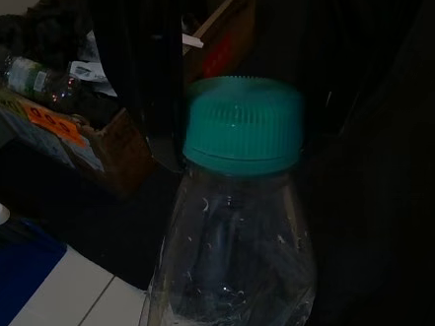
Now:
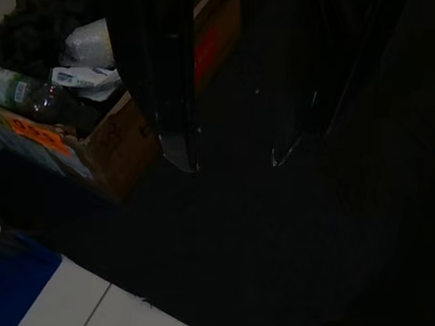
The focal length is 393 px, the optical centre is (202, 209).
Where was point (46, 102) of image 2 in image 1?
[64, 94]
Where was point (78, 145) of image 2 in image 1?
[94, 135]
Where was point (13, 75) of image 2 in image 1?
[33, 65]
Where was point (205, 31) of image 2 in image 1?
[221, 37]
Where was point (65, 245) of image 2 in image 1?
[71, 235]
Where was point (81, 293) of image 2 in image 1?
[84, 283]
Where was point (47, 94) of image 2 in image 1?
[66, 85]
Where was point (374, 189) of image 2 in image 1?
[376, 199]
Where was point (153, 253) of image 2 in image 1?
[158, 248]
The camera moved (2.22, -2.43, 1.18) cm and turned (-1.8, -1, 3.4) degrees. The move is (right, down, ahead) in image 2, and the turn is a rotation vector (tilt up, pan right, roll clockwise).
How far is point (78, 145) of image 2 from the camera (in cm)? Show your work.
Match in image 1: (94, 135)
Lens distortion: small
Corrected for the turn = (94, 135) rotated by (1.8, 1, -3.4) degrees = (96, 129)
Disparity in x = 96 - 78 = 18 px
Pixels from centre = 96 - 202 = -106 px
Depth = (focal length * move right - pixels from centre * move ahead) / disparity = (393 * 2.22 - (-106) * 1.18) / 18 = (872.46 - (-125.08)) / 18 = 997.54 / 18 = 55.4 cm
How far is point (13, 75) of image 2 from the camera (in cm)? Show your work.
Match in image 1: (33, 65)
Lens distortion: small
Corrected for the turn = (33, 65) rotated by (1.8, 1, -3.4) degrees = (31, 62)
Disparity in x = 31 - 13 = 18 px
Pixels from centre = 31 - 202 = -171 px
Depth = (focal length * move right - pixels from centre * move ahead) / disparity = (393 * 2.22 - (-171) * 1.18) / 18 = (872.46 - (-201.78)) / 18 = 1074.24 / 18 = 59.7 cm
